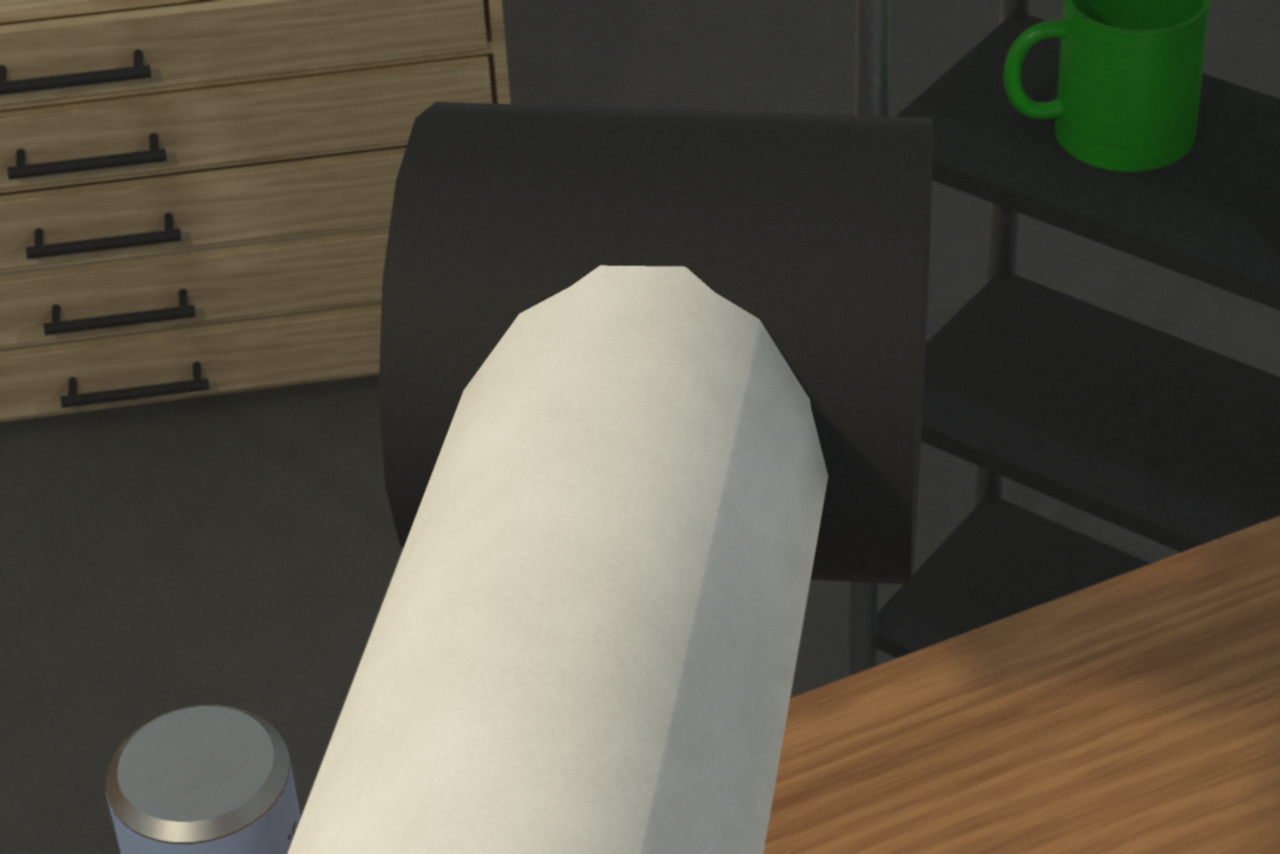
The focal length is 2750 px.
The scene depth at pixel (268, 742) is 0.80 m.
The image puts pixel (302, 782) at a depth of 2.20 m.
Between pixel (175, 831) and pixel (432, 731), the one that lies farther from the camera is pixel (175, 831).
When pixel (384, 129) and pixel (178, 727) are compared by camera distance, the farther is pixel (384, 129).
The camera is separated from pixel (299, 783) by 2.20 m.
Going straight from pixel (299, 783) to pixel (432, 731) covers 1.85 m.
